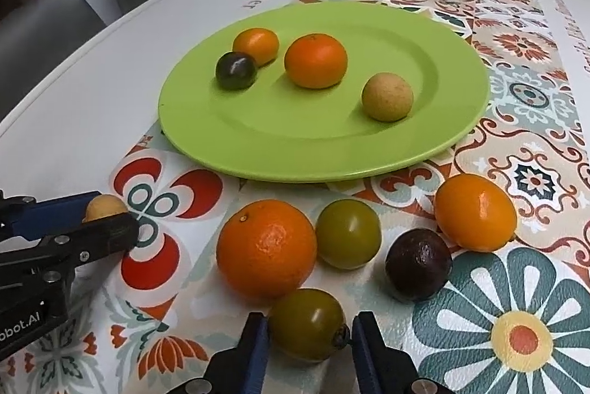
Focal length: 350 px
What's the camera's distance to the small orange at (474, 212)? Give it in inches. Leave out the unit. 5.0
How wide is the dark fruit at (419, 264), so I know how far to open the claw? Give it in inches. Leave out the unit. 1.1
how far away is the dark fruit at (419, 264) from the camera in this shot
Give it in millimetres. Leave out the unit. 123
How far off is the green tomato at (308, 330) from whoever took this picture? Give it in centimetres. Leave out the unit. 11.0
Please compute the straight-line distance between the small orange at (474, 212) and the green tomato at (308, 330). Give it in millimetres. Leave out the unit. 79
